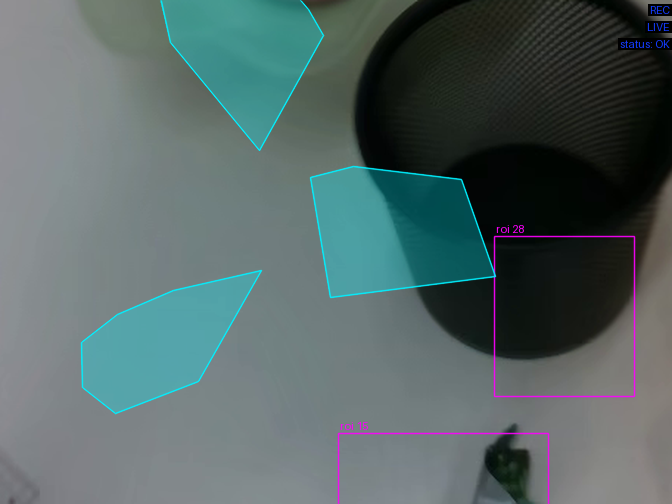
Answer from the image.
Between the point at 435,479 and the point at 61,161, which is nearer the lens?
the point at 435,479
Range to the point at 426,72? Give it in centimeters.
approx. 26.4 centimeters
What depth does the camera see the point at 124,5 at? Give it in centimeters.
approx. 34.8 centimeters
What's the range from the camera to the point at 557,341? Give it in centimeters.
approx. 28.6 centimeters
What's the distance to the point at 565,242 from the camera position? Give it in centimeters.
approx. 21.3 centimeters
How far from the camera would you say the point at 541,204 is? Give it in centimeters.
approx. 31.6 centimeters
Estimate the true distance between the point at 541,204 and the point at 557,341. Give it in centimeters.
approx. 5.5 centimeters
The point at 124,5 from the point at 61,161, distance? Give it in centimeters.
approx. 7.0 centimeters
